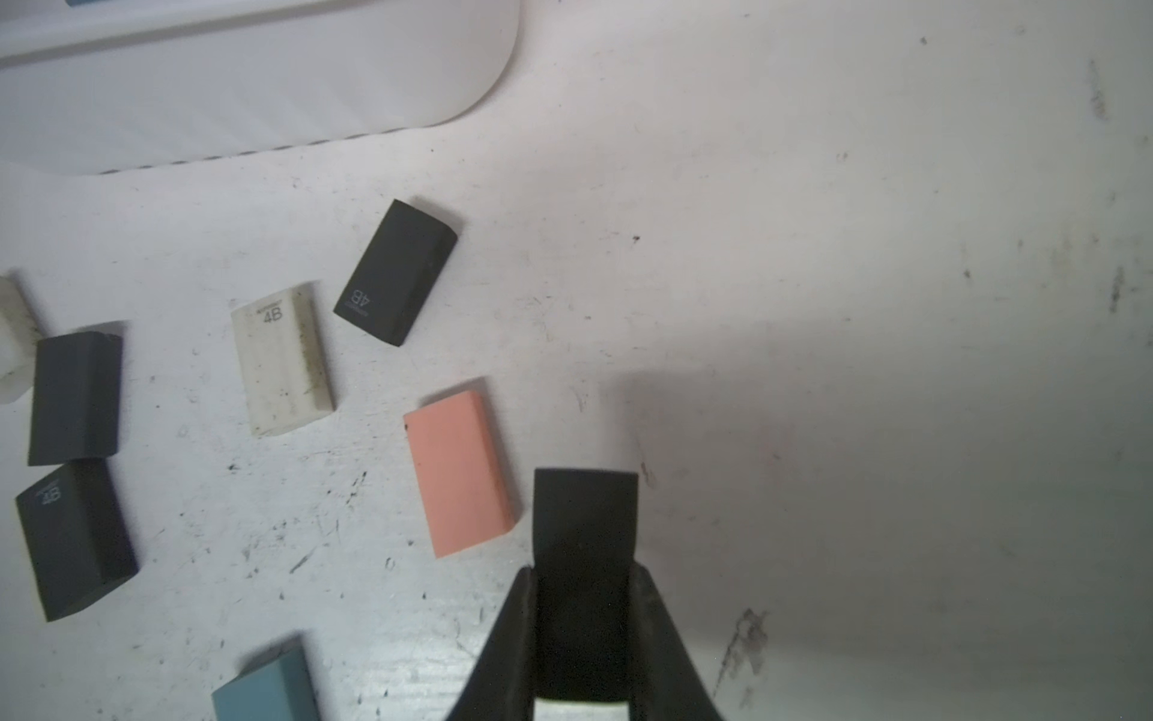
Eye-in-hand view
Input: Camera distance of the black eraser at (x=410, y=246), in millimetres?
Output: Maybe 145 millimetres.
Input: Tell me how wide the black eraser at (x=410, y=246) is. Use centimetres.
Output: Approximately 2.6 centimetres.
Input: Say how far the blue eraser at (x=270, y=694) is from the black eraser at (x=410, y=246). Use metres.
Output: Best guess: 0.141 metres.
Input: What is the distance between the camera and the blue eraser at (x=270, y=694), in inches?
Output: The camera is 5.0 inches from the blue eraser at (x=270, y=694).
